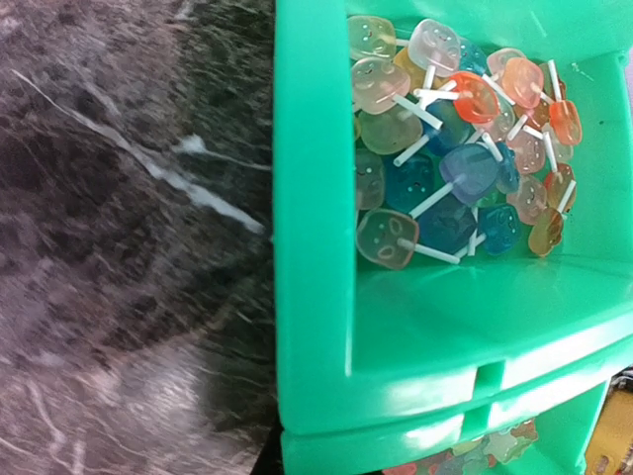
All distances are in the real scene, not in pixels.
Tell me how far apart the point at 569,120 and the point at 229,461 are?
0.230 m

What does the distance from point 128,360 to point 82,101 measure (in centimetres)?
9.7

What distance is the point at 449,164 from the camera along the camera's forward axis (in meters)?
0.116

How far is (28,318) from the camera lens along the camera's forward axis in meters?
0.093

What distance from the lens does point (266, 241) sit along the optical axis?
0.132 metres

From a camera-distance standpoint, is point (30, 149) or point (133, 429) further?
point (133, 429)

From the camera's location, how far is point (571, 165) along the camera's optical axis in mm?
134

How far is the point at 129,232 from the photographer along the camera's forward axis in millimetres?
109

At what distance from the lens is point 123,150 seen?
0.104 m

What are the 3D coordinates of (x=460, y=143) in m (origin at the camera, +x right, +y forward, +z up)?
(0.058, 0.117, 0.036)

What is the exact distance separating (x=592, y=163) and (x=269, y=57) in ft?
0.529

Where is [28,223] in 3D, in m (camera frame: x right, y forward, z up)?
(-0.099, 0.091, 0.006)

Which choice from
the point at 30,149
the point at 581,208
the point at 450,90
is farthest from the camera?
the point at 581,208

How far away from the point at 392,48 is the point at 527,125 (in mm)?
76

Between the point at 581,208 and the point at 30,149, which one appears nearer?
the point at 30,149

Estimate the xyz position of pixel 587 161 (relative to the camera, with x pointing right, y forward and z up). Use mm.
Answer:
(140, 127, 39)

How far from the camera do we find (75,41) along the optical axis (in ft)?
0.293

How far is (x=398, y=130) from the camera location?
111 mm

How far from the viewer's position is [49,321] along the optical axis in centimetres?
9.7

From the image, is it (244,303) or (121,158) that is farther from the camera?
(244,303)

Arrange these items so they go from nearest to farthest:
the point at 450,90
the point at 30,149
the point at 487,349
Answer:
the point at 487,349, the point at 30,149, the point at 450,90

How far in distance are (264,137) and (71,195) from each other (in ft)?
0.248

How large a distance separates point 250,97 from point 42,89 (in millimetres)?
81
